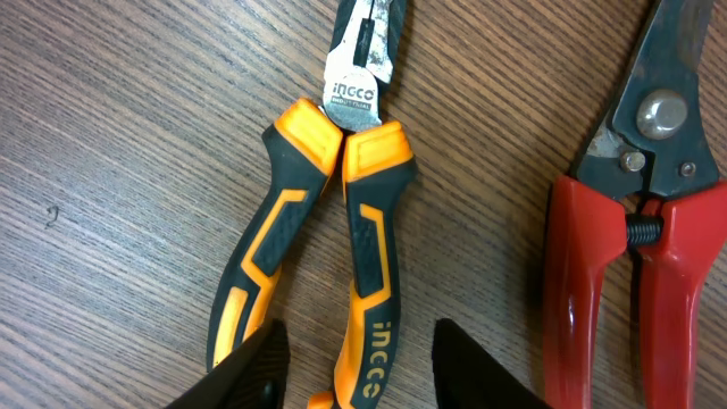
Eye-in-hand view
Q1. In which direction, left or right, would the red-handled pliers @ (644,158) travel across the frame if it were taken away from the middle?
A1. right

Q2. Taking leftward in the camera view as positive, is the sideways position of the red-handled pliers @ (644,158) minus that of the gripper negative or positive?
A2. negative

